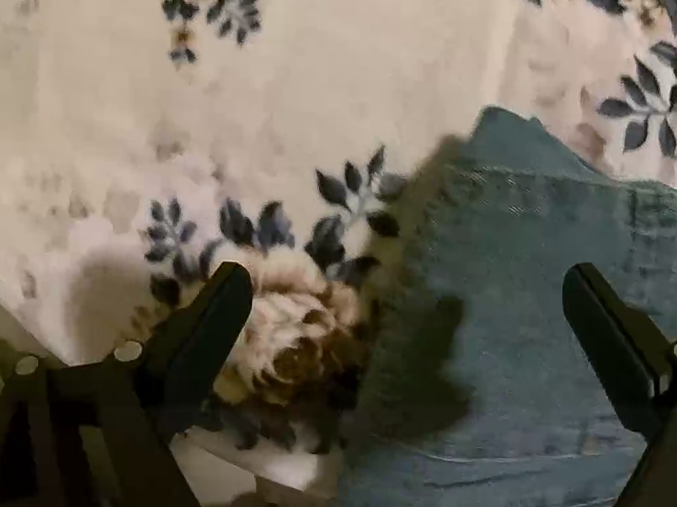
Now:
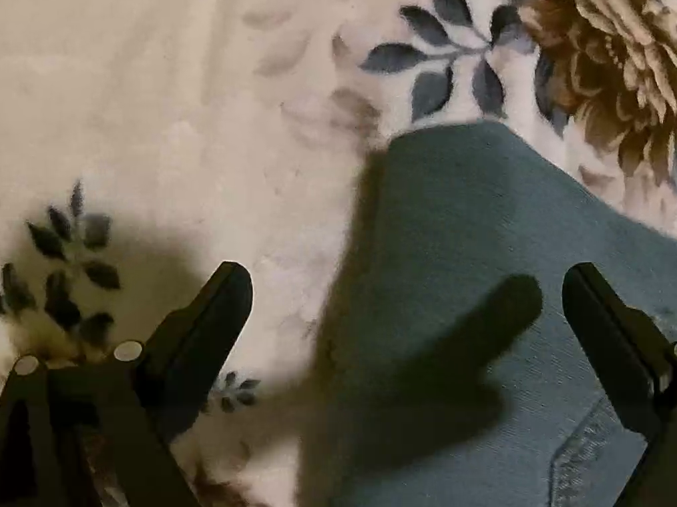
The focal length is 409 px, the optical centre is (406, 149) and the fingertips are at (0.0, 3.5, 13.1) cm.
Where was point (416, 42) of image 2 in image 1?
[629, 100]
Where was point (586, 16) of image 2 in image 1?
out of view
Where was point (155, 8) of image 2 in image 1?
[456, 36]
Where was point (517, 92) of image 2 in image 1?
out of view
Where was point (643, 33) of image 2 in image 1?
out of view
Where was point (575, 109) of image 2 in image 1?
out of view
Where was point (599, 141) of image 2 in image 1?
out of view
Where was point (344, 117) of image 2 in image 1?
[583, 142]
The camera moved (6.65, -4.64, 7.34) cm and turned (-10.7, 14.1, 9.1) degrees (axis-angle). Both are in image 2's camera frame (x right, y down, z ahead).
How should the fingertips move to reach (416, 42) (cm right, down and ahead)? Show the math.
Same point in image 1: (629, 100)
Lens distortion: too large to triangulate
Depth ≈ 16.9 cm
Right of the camera = (x − centre x) × depth / focal length = (416 − 406) × 16.9 / 409 = 0.4 cm
Down from the camera = (y − centre y) × depth / focal length = (42 − 149) × 16.9 / 409 = -4.4 cm
Offset = (right, down, depth) − fingertips = (0.4, -4.4, 16.9) − (0.0, 3.5, 13.1) = (0.4, -7.9, 3.8) cm
Between the fingers? no
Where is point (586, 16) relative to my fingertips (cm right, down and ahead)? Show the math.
Same point in image 1: out of view, so can't triangulate
Depth ≈ 19.8 cm
Right of the camera ≈ 9.7 cm
Down from the camera ≈ -7.2 cm
Offset = (right, down, depth) − fingertips = (9.7, -7.2, 19.8) − (0.0, 3.5, 13.1) = (9.7, -10.7, 6.7) cm
Between the fingers? no
